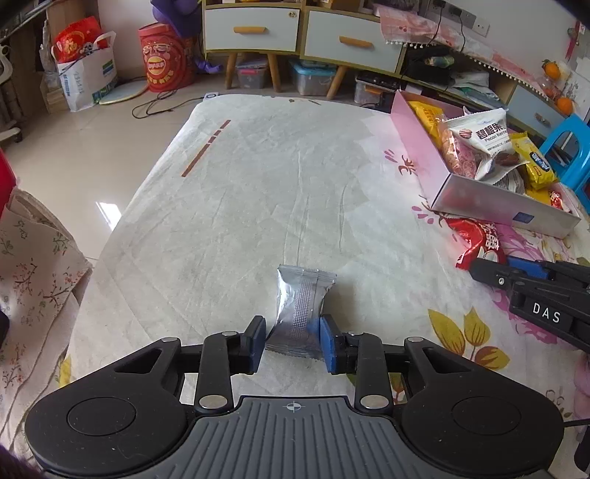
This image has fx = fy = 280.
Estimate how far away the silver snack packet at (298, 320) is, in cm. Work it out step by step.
Real size ≈ 5.1 cm
Endpoints: (293, 356), (307, 268)
Size in pixels = √((307 - 293)² + (356 - 268)²) = 89 px
Distance = focal length × real size / size in pixels = 280 × 5.1 / 89 = 16.0 cm
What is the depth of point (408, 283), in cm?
19.2
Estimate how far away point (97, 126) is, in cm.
86.8
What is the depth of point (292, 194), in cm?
23.2
